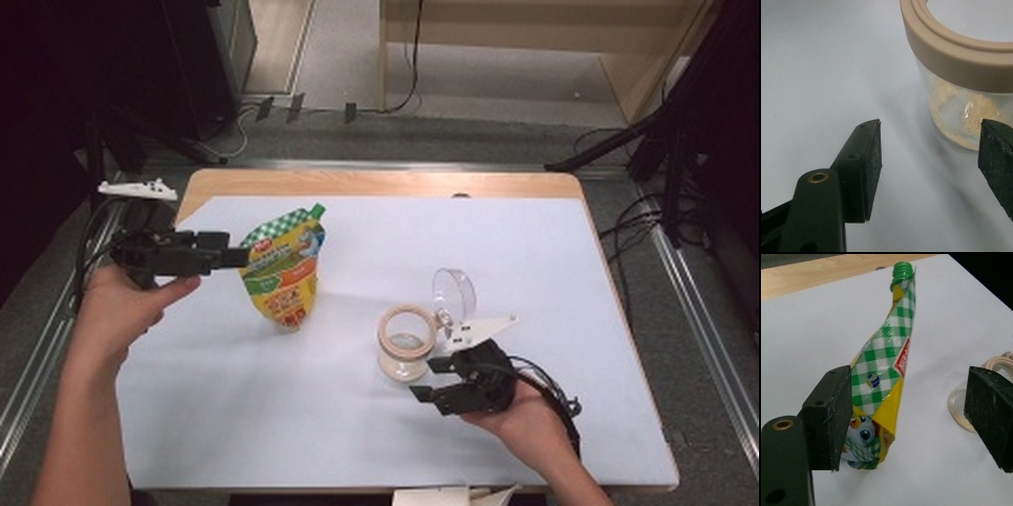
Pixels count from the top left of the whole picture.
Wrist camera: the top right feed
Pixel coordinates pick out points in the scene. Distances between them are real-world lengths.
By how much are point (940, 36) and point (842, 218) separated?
6.2 cm

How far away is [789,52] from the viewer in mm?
242

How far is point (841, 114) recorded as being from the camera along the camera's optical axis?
0.630 ft

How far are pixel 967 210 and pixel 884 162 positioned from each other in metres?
0.064

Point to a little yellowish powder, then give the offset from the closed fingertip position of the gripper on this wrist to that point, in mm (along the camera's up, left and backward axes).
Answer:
(963, 110), offset (17, -33, -47)

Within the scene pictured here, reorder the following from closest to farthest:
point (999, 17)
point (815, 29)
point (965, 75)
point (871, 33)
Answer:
point (965, 75) → point (999, 17) → point (871, 33) → point (815, 29)

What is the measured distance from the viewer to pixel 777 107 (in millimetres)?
217

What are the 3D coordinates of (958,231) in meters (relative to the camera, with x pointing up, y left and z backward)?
(-0.063, -0.042, -0.131)

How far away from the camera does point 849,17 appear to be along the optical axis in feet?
0.778

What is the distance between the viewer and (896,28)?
0.212 m

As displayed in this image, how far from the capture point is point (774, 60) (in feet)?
0.802

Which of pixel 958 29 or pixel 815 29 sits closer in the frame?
pixel 958 29

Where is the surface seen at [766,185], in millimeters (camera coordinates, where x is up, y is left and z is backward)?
(-46, 92, -187)

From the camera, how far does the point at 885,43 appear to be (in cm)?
20.8

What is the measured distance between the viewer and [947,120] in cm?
16.0

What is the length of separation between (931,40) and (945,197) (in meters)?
0.101

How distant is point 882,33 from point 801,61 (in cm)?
8.4

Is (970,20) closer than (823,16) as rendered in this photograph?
Yes
